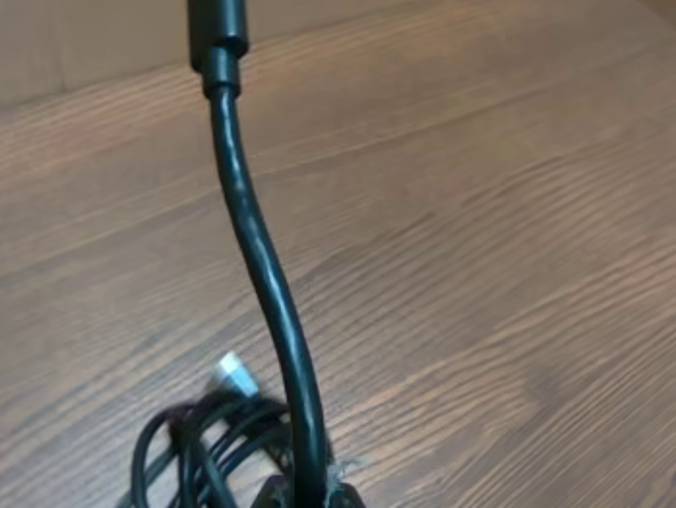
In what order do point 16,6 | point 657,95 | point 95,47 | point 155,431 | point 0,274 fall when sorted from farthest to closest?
point 657,95
point 95,47
point 16,6
point 0,274
point 155,431

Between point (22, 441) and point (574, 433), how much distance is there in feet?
1.283

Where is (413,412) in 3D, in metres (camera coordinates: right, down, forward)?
(0.055, 0.116, 0.457)

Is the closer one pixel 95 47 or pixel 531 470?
pixel 531 470

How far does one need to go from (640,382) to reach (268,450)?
0.311 m

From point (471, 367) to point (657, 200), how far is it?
0.301 metres

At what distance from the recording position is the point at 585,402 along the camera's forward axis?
1.615 feet

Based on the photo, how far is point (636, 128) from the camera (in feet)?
2.297

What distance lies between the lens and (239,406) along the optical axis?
0.422 m

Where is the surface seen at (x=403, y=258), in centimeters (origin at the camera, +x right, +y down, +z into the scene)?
(5.5, 0.5, 53.3)

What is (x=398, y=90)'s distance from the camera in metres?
0.649

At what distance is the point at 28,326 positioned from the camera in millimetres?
431

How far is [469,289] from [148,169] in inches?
11.31

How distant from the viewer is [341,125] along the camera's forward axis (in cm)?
60.5

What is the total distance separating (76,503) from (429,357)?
0.266 metres

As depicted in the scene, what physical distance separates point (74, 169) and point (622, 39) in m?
0.659

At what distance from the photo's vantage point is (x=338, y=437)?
0.434 meters

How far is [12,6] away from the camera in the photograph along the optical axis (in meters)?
0.476

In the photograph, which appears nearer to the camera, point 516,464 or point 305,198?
point 516,464

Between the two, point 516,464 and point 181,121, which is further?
point 181,121

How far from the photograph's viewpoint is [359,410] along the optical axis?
1.473 feet

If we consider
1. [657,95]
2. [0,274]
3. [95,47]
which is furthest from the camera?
[657,95]

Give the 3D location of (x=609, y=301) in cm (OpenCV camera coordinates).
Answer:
(23.7, 4.2, 55.5)
